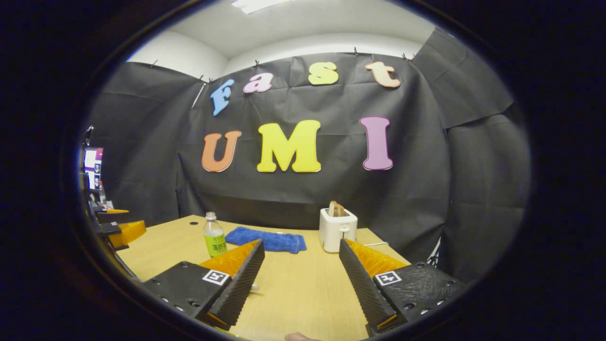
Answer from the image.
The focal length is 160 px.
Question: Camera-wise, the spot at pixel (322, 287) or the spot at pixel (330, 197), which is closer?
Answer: the spot at pixel (322, 287)

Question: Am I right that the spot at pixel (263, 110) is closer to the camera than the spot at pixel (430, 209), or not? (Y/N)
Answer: N

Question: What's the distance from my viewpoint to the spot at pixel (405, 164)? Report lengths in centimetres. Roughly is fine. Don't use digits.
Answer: sixty-three centimetres

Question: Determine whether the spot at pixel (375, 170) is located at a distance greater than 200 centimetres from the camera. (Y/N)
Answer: N

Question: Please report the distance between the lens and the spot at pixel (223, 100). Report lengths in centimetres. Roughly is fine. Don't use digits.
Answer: ninety-three centimetres

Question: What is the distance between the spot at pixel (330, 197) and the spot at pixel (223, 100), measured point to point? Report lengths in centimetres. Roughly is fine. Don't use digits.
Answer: one hundred ten centimetres

